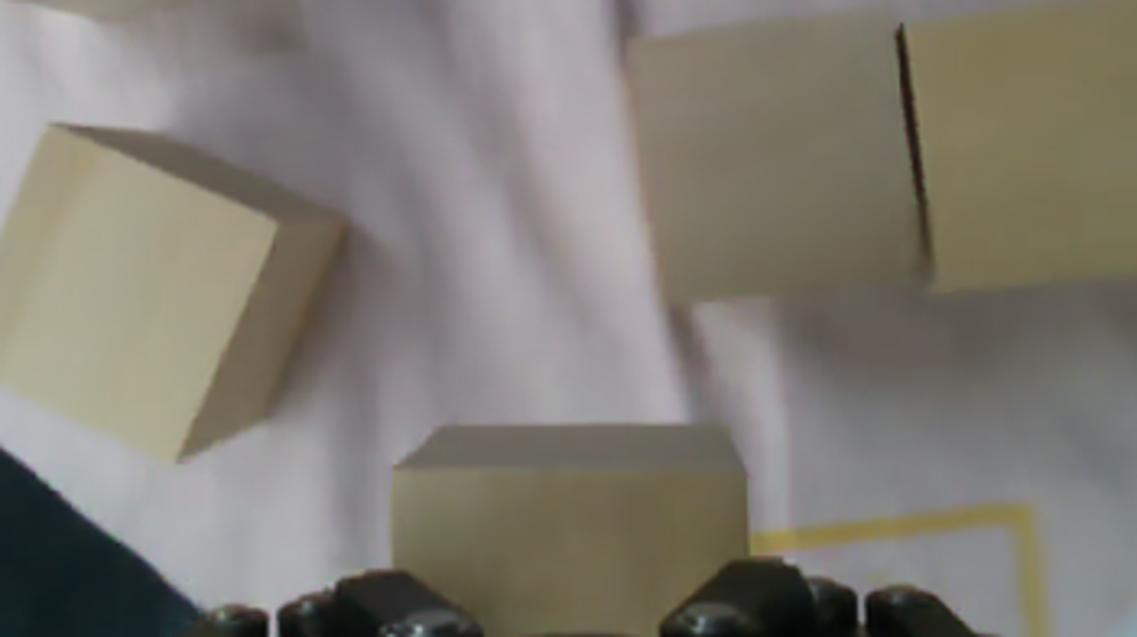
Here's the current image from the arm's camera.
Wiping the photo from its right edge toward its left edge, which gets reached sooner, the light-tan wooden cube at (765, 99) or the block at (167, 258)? the light-tan wooden cube
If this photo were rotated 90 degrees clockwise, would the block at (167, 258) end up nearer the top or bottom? top
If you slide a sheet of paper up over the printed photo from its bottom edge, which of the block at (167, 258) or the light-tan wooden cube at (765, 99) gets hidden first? the block
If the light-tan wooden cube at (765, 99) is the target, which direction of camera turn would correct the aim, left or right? right
